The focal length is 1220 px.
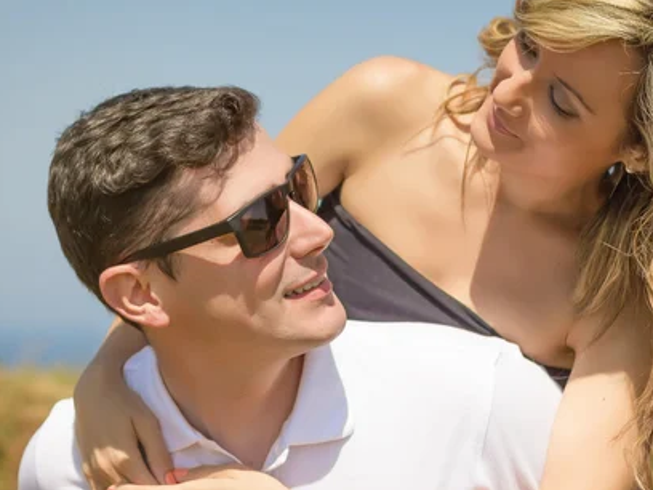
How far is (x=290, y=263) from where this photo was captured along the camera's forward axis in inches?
110

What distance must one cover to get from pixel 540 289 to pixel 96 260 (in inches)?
48.1

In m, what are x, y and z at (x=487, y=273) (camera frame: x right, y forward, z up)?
(0.46, 3.43, -0.08)

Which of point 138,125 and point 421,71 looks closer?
point 138,125

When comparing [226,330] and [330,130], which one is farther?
[330,130]

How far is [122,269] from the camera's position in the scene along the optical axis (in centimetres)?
284

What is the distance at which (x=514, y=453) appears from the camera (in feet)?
9.51

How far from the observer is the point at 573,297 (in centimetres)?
327

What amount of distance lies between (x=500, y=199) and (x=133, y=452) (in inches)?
50.1

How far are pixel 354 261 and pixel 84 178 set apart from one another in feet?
3.23

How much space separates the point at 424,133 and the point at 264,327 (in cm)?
102

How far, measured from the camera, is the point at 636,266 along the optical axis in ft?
10.6

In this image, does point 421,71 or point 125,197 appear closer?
point 125,197

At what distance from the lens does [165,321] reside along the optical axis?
285 centimetres

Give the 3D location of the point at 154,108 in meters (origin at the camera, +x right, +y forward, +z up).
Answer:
(-0.40, 2.86, 0.32)

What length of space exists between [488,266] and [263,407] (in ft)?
2.84

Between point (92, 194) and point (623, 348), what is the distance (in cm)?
142

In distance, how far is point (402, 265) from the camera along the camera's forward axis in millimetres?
3465

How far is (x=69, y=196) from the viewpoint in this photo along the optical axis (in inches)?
113

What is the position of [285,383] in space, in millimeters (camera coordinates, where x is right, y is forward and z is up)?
(-100, 2975, -339)

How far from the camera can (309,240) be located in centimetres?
283
